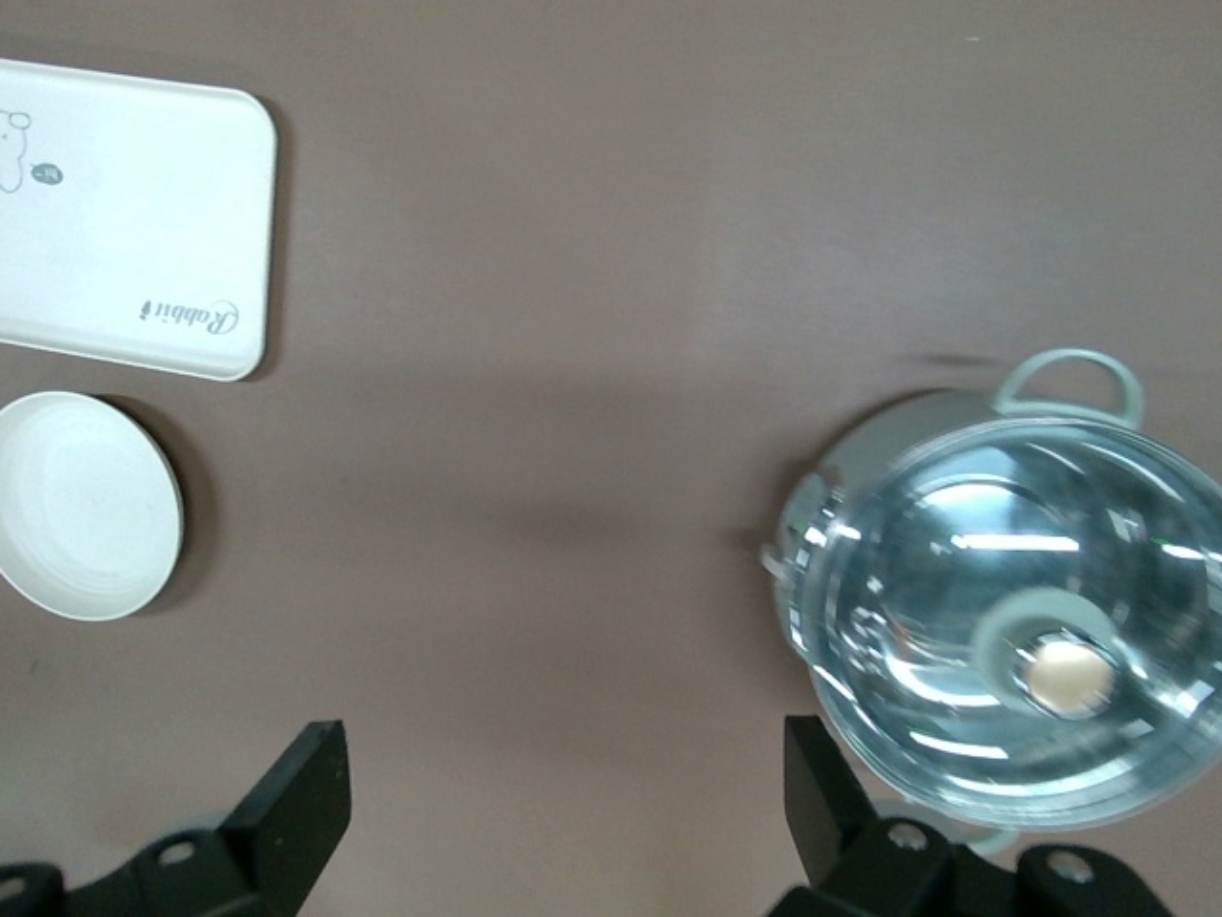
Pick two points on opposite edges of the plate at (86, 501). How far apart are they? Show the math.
Actual size ≈ 20.0 cm
Edges: (92, 398), (92, 621)
Apparent size = 621 - 398 = 223 px
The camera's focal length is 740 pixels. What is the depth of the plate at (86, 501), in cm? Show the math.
Depth = focal length · actual size / apparent size = 740 · 20.0 / 223 = 66.4 cm
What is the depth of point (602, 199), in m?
0.526
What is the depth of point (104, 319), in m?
0.602
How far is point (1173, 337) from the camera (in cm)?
48.5
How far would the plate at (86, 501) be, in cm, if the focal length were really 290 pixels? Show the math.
Depth = focal length · actual size / apparent size = 290 · 20.0 / 223 = 26.0 cm
